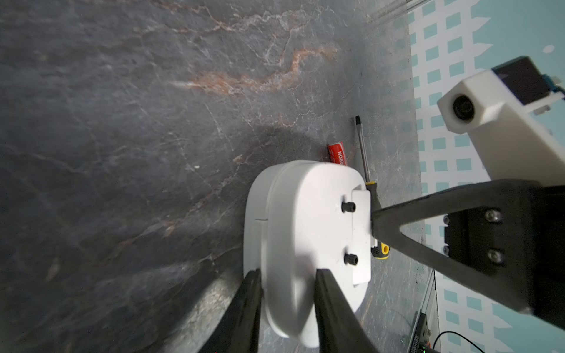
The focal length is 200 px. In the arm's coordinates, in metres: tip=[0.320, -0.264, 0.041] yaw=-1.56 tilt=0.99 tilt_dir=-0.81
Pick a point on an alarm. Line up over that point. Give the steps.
Alarm: at (306, 219)
Spot straight below the gripper: (285, 283)
Error right in the picture ≈ 0.004 m
Error up in the picture ≈ 0.029 m
Picture right, in the arm's axes = (cos(yaw), sin(yaw)) = (cos(-1.56), sin(-1.56)) = (0.011, -1.000)
Picture up, in the arm's axes = (-sin(yaw), cos(yaw)) = (1.000, 0.011)
Move = error right × picture right + error up × picture up = 0.004 × (0.011, -1.000) + 0.029 × (1.000, 0.011) = (0.029, -0.004) m
Target = tip + move = (0.320, -0.264) + (0.029, -0.004) = (0.349, -0.268) m
Length of the move = √(0.029² + (-0.004)²) = 0.029 m
Lined up already (within 0.02 m)? 0.029 ≥ 0.02, so no
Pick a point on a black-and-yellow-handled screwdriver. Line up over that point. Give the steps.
Black-and-yellow-handled screwdriver: at (362, 150)
Spot straight below the gripper: (285, 283)
Error right in the picture ≈ 0.157 m
Error up in the picture ≈ 0.092 m
Picture right, in the arm's axes = (cos(yaw), sin(yaw)) = (cos(-1.56), sin(-1.56)) = (0.011, -1.000)
Picture up, in the arm's axes = (-sin(yaw), cos(yaw)) = (1.000, 0.011)
Move = error right × picture right + error up × picture up = 0.157 × (0.011, -1.000) + 0.092 × (1.000, 0.011) = (0.094, -0.156) m
Target = tip + move = (0.320, -0.264) + (0.094, -0.156) = (0.414, -0.420) m
Length of the move = √(0.094² + (-0.156)²) = 0.182 m
Lined up already (within 0.02 m)? 0.182 ≥ 0.02, so no
